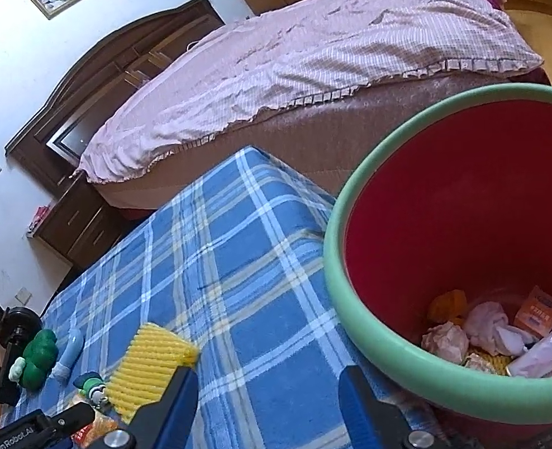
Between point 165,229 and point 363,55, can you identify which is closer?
point 165,229

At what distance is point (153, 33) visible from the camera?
7.371ft

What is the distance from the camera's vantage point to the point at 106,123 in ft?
6.061

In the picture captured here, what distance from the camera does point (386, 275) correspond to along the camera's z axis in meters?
0.271

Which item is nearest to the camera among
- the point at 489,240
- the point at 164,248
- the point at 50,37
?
the point at 489,240

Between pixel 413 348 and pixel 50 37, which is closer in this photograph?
pixel 413 348

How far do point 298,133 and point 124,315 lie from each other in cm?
59.1

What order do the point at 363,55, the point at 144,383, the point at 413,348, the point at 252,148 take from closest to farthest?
the point at 413,348 → the point at 144,383 → the point at 252,148 → the point at 363,55

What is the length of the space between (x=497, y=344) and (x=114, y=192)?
1707 millimetres

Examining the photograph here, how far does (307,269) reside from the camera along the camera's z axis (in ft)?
0.771

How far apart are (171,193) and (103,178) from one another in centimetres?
48.1

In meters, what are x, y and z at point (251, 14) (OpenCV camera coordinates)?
(-0.230, -2.172, 3.040)

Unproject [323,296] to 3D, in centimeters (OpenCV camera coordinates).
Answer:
(3.0, 4.5, 21.1)

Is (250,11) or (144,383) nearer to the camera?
(144,383)

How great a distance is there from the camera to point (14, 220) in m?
1.629

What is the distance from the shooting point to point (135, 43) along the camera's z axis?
84.58 inches

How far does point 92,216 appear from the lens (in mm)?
1702

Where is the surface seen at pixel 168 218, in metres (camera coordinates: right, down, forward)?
(-0.138, -0.011, 0.431)

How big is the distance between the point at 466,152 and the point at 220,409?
0.273m

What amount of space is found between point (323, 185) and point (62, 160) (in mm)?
1774

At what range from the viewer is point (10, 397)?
1.136 feet

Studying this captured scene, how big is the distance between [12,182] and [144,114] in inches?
37.10

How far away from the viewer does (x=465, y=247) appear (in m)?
0.309
